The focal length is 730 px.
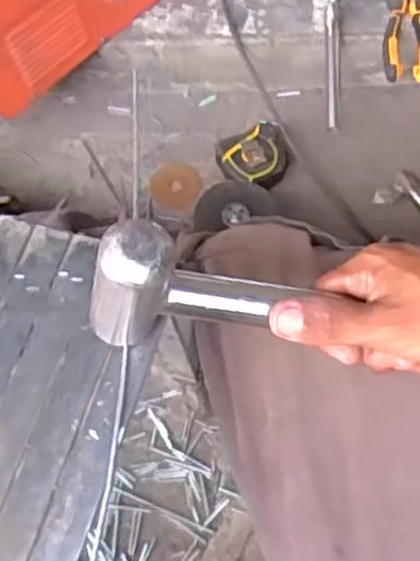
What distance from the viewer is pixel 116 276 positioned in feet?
1.134

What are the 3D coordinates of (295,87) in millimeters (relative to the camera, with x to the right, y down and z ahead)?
(112, -253, 943)

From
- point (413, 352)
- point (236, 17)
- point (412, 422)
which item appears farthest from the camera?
point (236, 17)

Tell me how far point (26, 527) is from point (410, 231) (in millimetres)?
611

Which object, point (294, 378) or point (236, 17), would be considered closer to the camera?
point (294, 378)

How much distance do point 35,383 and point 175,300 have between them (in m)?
0.104

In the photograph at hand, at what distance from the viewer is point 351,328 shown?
1.236 feet

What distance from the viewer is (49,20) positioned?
0.787m

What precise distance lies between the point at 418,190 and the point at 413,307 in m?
0.544

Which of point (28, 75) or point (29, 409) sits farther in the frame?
point (28, 75)

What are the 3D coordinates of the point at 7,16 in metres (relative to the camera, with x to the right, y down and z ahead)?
(-0.207, -0.271, 0.745)

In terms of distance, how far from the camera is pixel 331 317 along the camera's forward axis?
0.377 meters

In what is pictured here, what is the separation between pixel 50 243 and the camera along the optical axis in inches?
18.22

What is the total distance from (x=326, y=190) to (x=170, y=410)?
32.4cm

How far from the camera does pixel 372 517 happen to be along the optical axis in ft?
1.274

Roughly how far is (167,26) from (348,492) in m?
0.668

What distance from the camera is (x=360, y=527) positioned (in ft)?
1.275

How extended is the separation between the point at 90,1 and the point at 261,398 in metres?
0.545

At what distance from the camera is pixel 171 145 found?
37.17 inches

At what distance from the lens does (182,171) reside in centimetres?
92.2

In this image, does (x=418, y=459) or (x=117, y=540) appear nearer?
(x=418, y=459)

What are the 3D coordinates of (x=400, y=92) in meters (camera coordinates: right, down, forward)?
(0.251, -0.249, 0.945)

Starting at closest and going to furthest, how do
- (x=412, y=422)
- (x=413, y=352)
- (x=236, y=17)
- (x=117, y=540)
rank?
(x=413, y=352) → (x=412, y=422) → (x=117, y=540) → (x=236, y=17)
